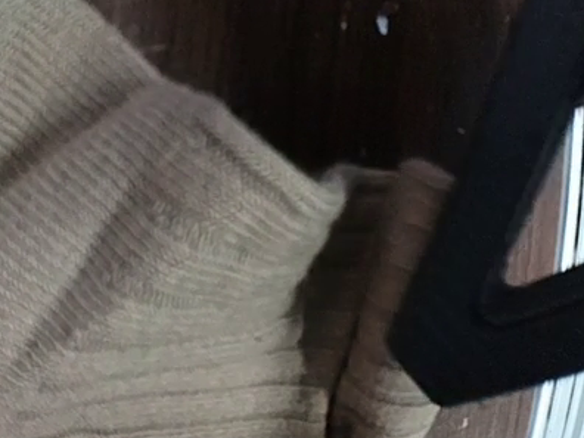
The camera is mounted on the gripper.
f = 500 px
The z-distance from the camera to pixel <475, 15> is 11 centimetres.
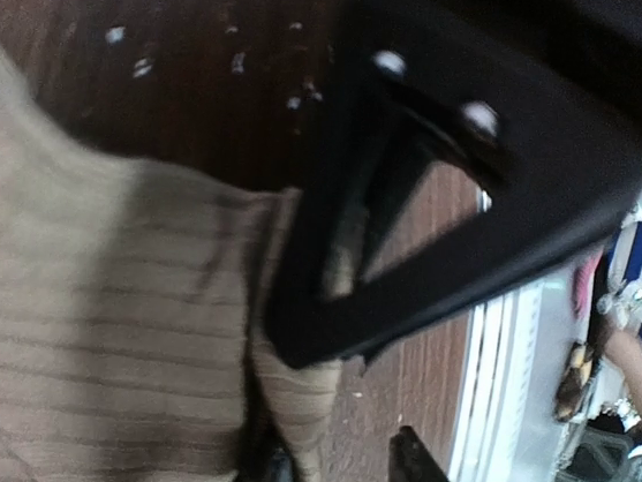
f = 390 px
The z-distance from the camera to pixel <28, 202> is 5 centimetres.
